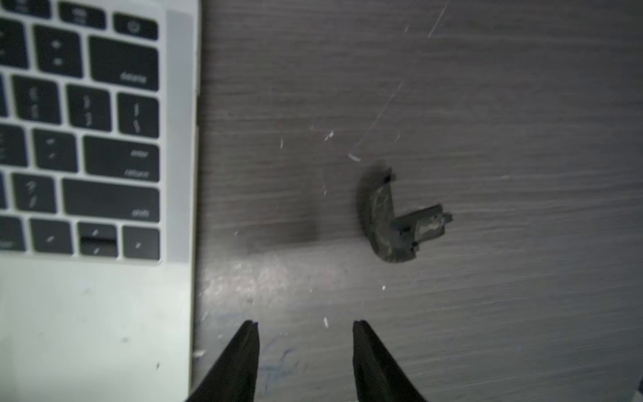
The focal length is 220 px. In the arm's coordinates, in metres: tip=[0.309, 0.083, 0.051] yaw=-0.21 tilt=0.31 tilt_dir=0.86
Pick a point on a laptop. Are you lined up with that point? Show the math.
Laptop: pixel (99, 62)
Going straight down, the gripper lands at: (300, 279)
Error right in the picture ≈ -0.085 m
Error up in the picture ≈ 0.103 m
Picture right, in the arm's axes = (cos(yaw), sin(yaw)) = (cos(-0.21), sin(-0.21)) = (0.978, -0.208)
Picture up, in the arm's axes = (-sin(yaw), cos(yaw)) = (0.208, 0.978)
Move = error right × picture right + error up × picture up = -0.085 × (0.978, -0.208) + 0.103 × (0.208, 0.978) = (-0.062, 0.118) m
Target = tip + move = (0.309, 0.083) + (-0.062, 0.118) = (0.247, 0.201) m
Distance to move = √((-0.062)² + 0.118²) = 0.133 m
Lined up (within 0.02 m)? 0.133 ≥ 0.02, so no
